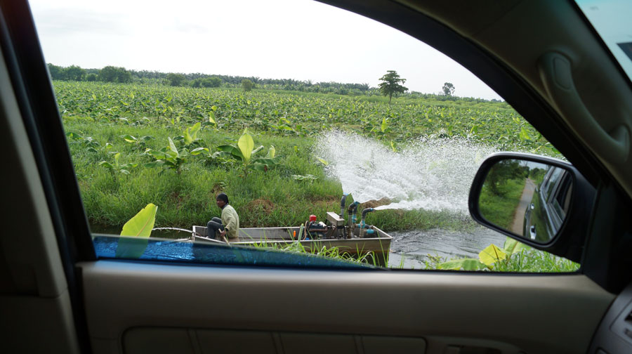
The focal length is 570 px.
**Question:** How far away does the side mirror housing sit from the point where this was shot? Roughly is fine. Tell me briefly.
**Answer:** 113cm.

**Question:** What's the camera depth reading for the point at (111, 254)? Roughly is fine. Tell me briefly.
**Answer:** About 116cm from the camera.

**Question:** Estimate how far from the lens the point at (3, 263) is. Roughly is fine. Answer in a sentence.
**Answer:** The point at (3, 263) sits about 106cm away.

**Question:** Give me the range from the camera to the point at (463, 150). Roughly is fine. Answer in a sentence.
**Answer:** Its depth is about 170cm.

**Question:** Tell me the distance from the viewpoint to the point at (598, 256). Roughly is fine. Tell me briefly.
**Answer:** 105cm.

